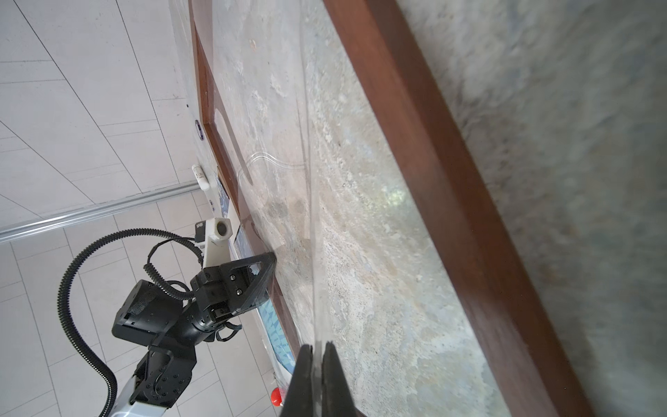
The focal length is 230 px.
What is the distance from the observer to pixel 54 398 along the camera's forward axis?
2.168 feet

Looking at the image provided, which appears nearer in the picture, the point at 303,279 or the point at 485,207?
the point at 485,207

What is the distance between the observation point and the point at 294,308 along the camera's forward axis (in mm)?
324

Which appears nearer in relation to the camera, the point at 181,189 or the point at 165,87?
the point at 165,87

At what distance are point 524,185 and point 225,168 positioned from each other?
40.0cm

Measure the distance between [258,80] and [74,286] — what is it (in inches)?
37.35

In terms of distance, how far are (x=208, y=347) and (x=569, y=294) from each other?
0.93 metres

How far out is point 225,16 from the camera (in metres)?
0.20

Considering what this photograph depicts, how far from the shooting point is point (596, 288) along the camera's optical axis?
0.06m

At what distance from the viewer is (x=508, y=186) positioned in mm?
70

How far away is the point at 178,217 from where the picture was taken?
889 mm

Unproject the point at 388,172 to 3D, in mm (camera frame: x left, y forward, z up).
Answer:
(-30, 107, 22)

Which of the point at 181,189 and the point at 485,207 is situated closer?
the point at 485,207

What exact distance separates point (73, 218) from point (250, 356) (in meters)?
0.72

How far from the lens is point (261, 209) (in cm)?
31.1

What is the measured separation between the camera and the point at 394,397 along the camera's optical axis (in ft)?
0.55

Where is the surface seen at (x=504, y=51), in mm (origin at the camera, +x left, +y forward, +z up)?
(-48, 61, 43)
